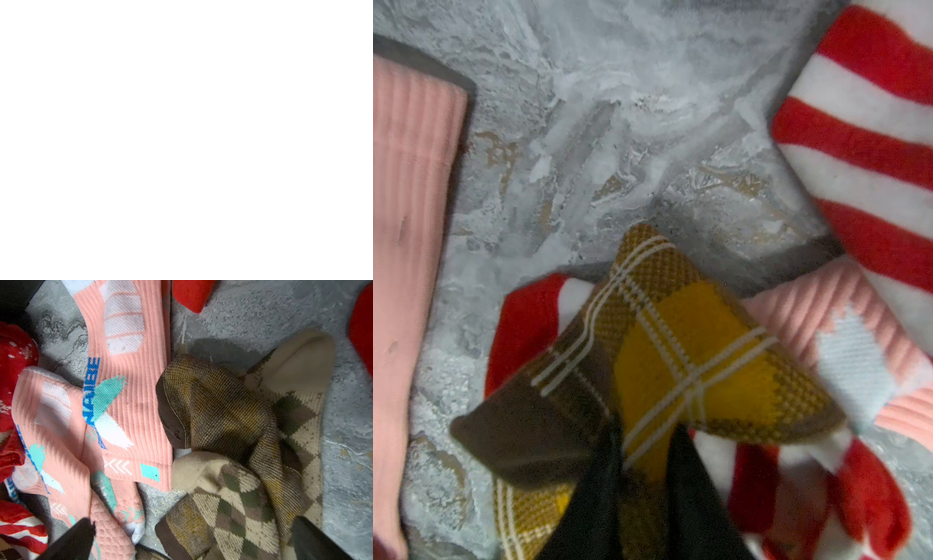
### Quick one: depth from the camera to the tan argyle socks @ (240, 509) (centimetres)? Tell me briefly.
Approximately 14.4cm.

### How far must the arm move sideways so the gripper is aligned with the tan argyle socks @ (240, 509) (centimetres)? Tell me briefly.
Estimate: 3.0cm to the right.

